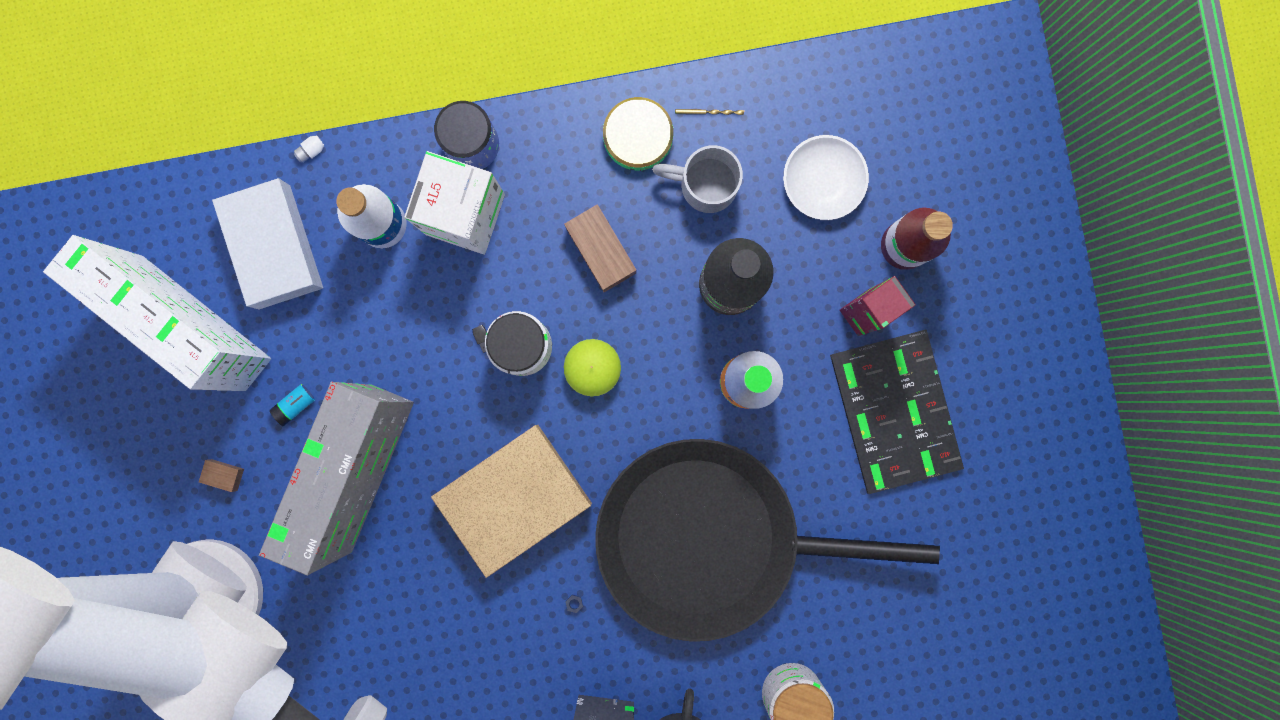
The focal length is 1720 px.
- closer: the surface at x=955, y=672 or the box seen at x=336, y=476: the box seen at x=336, y=476
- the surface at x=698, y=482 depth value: 208 cm
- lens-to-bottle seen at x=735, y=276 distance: 181 cm
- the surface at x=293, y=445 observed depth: 208 cm
